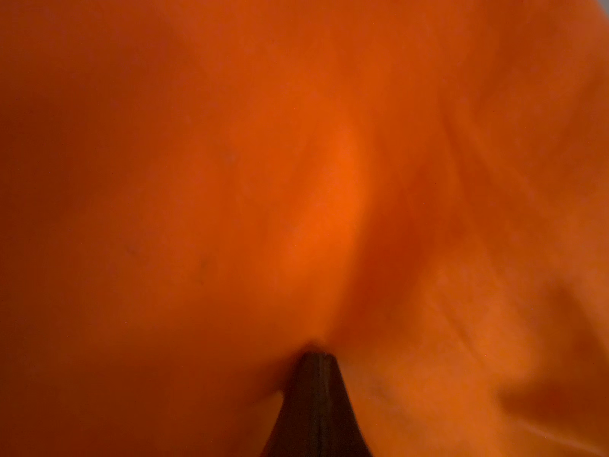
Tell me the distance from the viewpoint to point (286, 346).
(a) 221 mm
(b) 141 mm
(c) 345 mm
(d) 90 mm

(d)

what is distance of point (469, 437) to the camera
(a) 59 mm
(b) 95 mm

(b)

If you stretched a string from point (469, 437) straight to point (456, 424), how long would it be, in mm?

7 mm

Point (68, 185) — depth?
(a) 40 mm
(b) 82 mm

(b)

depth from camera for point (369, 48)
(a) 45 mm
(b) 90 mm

(b)

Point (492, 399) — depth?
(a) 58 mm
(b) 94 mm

(b)

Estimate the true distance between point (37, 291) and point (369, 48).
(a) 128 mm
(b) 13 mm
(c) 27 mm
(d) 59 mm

(a)

